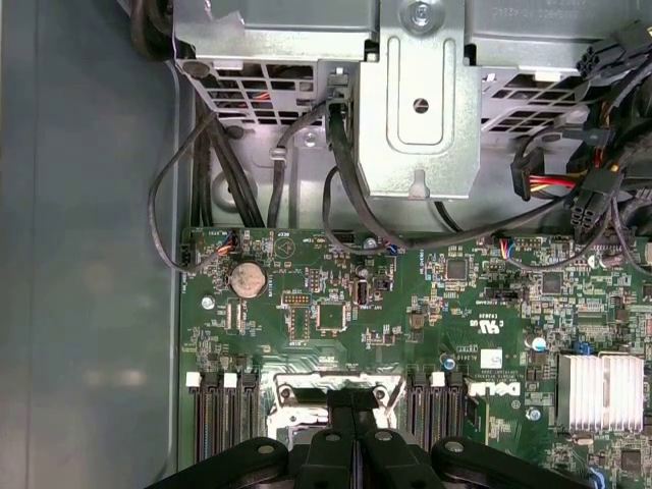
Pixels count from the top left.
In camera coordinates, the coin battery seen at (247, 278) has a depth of 23.1 centimetres.
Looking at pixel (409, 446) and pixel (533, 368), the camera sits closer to pixel (409, 446).
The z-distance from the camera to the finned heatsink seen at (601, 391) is 23.1 centimetres.
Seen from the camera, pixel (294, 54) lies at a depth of 15.8 centimetres.
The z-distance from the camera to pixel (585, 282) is 24.2 centimetres.
